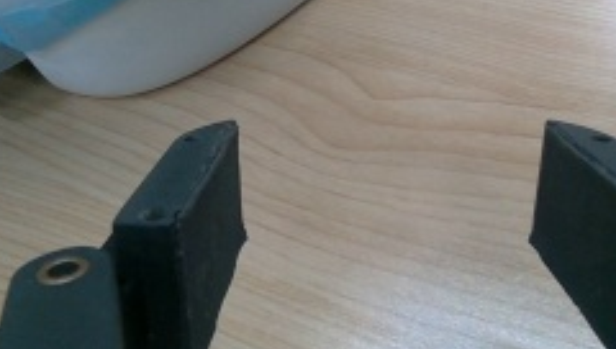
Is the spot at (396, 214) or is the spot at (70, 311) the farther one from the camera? Looks like the spot at (396, 214).
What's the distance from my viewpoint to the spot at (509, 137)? The spot at (509, 137) sits about 17.0 cm away.
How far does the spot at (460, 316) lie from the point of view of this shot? Looks like 14.0 cm.
